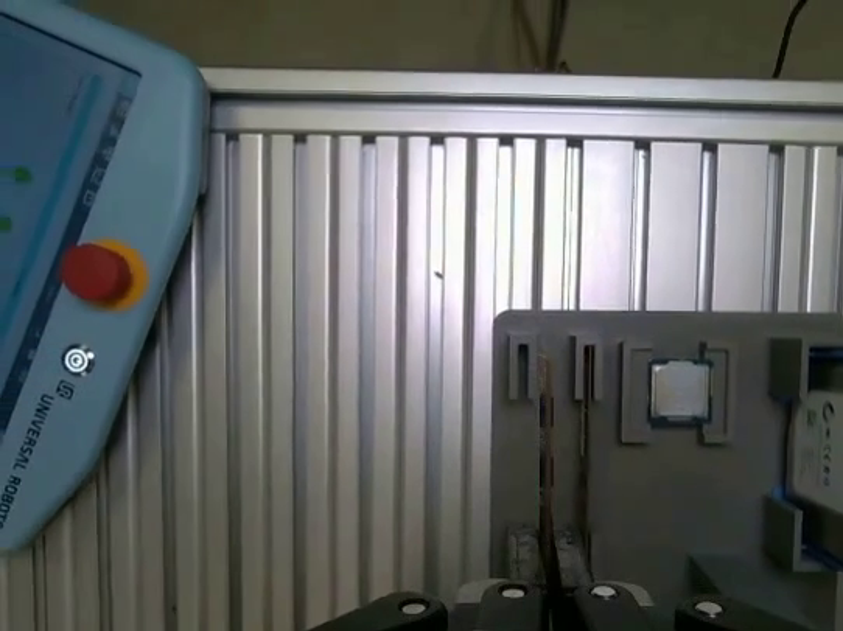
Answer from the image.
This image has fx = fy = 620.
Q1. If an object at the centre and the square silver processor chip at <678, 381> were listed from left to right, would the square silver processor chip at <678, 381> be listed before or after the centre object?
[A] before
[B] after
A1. [B]

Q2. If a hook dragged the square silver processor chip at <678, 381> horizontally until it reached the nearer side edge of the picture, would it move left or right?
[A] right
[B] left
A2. [A]

